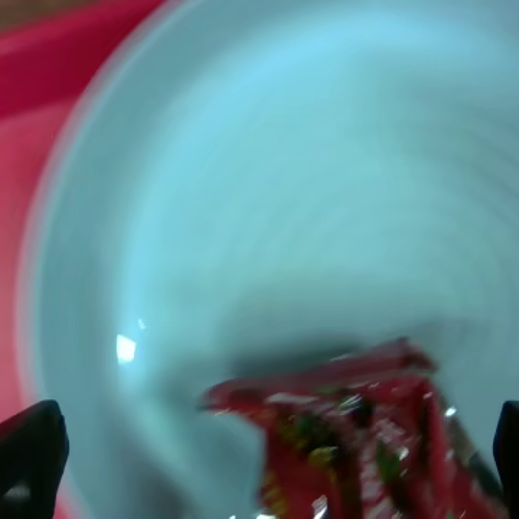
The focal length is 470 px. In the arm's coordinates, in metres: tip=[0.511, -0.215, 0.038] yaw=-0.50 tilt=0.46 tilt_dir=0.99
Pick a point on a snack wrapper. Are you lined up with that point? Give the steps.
Snack wrapper: at (365, 462)
Where the gripper would land: (277, 395)
Gap right in the picture ≈ 0.021 m
Gap up in the picture ≈ -0.015 m
Picture right, in the arm's axes = (cos(yaw), sin(yaw)) = (cos(-0.50), sin(-0.50)) = (0.878, -0.479)
Picture up, in the arm's axes = (-sin(yaw), cos(yaw)) = (0.479, 0.878)
Move = gap right * picture right + gap up * picture up = 0.021 * (0.878, -0.479) + (-0.015) * (0.479, 0.878) = (0.011, -0.023) m
Goal = tip + move = (0.511, -0.215) + (0.011, -0.023) = (0.522, -0.238) m
Length of the move = sqrt(0.011^2 + (-0.023)^2) = 0.025 m
Lined up (within 0.02 m)? 0.025 >= 0.02, so no
